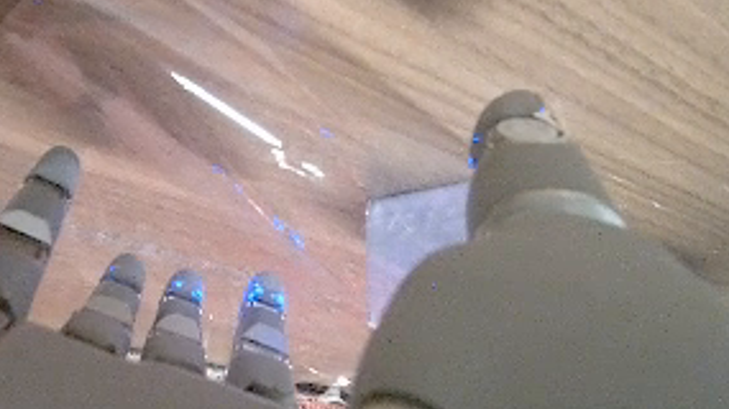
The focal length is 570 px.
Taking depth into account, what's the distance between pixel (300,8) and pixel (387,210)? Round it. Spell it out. eleven centimetres
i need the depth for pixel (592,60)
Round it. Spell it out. nineteen centimetres
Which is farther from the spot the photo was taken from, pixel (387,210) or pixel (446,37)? pixel (387,210)
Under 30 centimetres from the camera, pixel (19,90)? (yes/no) yes
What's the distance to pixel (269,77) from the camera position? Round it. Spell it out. eighteen centimetres
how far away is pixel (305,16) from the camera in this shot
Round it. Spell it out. sixteen centimetres
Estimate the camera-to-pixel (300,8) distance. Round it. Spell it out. sixteen centimetres
